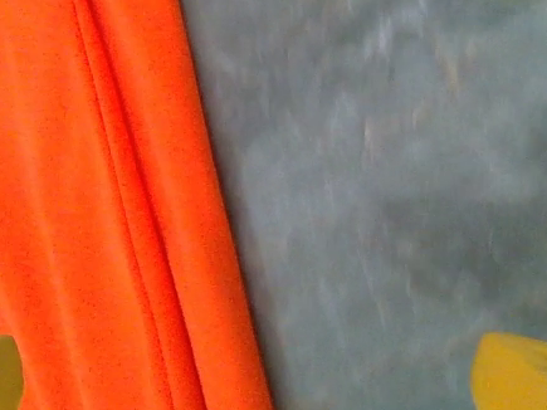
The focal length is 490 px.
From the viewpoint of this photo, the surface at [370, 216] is 0.164 m away.
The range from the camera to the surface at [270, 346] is 0.190 m.
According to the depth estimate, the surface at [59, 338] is 0.244 m from the camera.
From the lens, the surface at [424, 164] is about 0.153 m away.
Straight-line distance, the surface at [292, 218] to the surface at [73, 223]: 0.110 m.
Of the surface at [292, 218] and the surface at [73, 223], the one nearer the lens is the surface at [292, 218].
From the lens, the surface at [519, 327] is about 0.146 m away.
